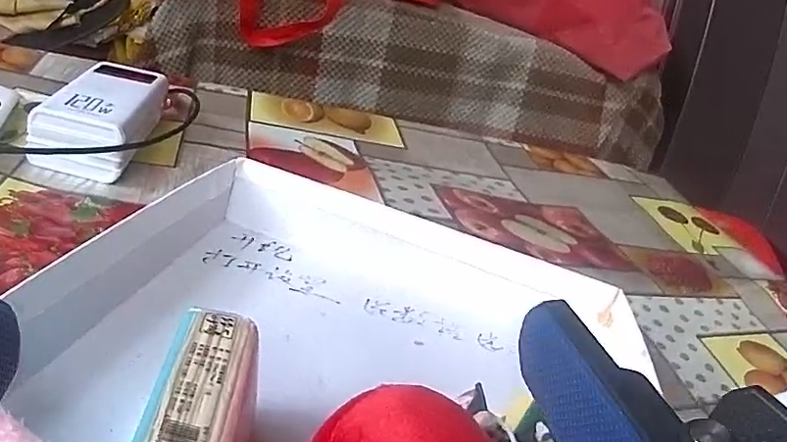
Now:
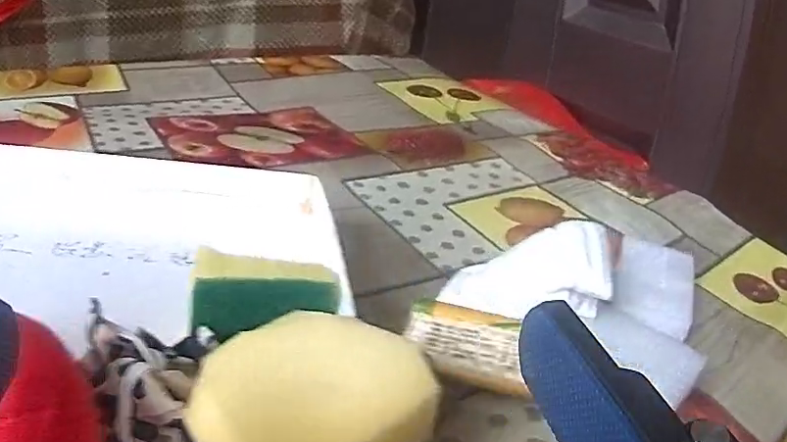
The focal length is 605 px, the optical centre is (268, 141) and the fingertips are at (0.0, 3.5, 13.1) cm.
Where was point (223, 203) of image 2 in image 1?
[530, 295]
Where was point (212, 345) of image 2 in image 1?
out of view
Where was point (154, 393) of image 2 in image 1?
out of view
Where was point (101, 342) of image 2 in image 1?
[483, 427]
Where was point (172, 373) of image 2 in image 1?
out of view
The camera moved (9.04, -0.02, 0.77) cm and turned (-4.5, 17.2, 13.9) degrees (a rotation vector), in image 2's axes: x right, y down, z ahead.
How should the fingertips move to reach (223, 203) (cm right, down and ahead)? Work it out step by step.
Same point in image 1: (530, 295)
Lens distortion: too large to triangulate
Depth ≈ 34.1 cm
Right of the camera = (x - centre x) * depth / focal length = (223 - 268) * 34.1 / 605 = -2.5 cm
Down from the camera = (y - centre y) * depth / focal length = (203 - 141) * 34.1 / 605 = 3.5 cm
From the fingertips = (right, down, depth) - fingertips = (-2.5, 3.5, 34.1) - (0.0, 3.5, 13.1) = (-2.5, 0.0, 21.0) cm
Is that point where the fingertips would close? no
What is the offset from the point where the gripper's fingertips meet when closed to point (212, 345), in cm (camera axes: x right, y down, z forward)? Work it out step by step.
Same point in image 1: out of view, so can't triangulate
Depth ≈ 22.5 cm
Right of the camera ≈ -2.2 cm
Down from the camera ≈ 7.9 cm
From the fingertips = (right, down, depth) - fingertips = (-2.2, 7.9, 22.5) - (0.0, 3.5, 13.1) = (-2.2, 4.4, 9.4) cm
Is that point where the fingertips would close? no
